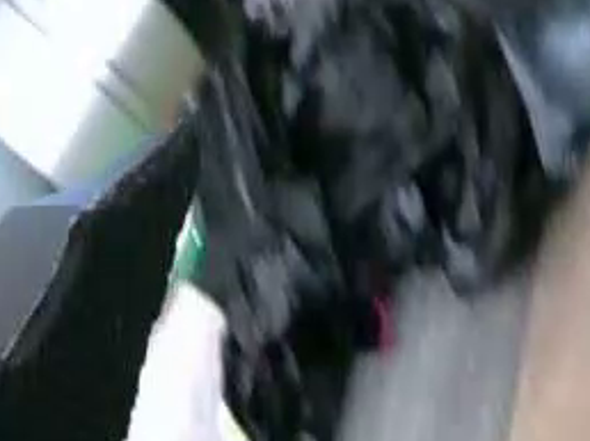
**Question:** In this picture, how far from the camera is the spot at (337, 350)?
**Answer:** 1.030 metres

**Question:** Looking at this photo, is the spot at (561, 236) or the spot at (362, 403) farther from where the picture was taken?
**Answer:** the spot at (362, 403)

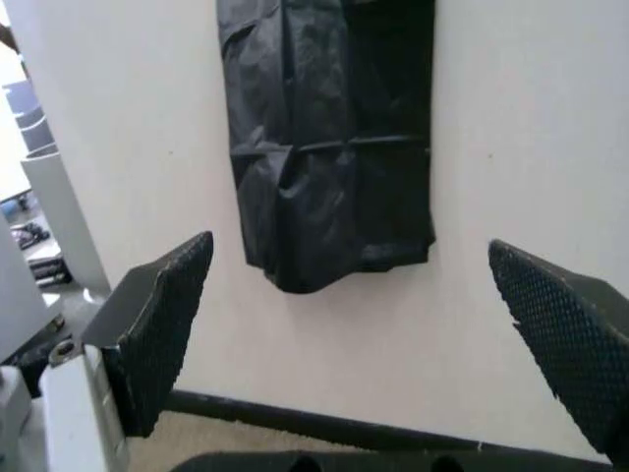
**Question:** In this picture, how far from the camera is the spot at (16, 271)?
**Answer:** 1.038 metres

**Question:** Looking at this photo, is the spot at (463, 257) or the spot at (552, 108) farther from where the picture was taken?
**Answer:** the spot at (463, 257)

